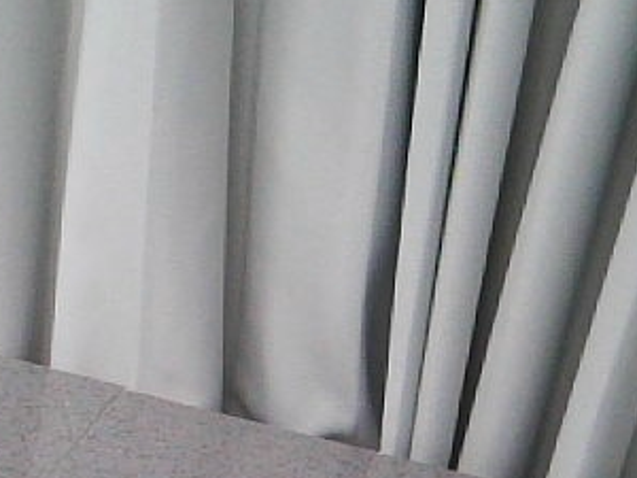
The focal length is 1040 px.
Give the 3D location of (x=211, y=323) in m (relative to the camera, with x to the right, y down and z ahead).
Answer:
(-0.076, 0.061, 0.736)

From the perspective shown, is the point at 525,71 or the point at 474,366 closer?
the point at 525,71

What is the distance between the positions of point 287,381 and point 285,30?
248 millimetres

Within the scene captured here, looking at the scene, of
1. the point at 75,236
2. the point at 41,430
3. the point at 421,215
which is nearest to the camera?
the point at 41,430

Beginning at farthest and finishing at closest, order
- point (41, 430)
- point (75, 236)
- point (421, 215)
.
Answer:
point (75, 236) → point (421, 215) → point (41, 430)

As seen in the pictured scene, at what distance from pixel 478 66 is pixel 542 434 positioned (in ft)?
0.841

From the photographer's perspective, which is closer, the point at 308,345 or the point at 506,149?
the point at 506,149

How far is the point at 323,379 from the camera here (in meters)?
0.747

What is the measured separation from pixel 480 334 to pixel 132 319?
240 millimetres

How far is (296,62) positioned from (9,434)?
0.307 meters

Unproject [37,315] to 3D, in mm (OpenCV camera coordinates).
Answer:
(-209, 57, 758)

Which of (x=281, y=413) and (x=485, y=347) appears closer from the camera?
(x=485, y=347)

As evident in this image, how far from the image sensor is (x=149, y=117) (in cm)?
68.1

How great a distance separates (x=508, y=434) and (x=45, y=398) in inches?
12.31

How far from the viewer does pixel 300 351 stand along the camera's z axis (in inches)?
29.48

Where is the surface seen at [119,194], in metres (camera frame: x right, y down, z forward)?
(-0.135, -0.031, 0.703)

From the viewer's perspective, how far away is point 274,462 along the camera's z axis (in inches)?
25.87

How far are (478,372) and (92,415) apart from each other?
26.2cm

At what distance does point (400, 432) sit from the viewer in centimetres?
72.2

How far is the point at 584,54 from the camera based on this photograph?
64.0 cm

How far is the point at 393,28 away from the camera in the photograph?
2.201 feet

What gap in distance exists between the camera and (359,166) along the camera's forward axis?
2.299ft

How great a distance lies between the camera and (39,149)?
2.375 ft
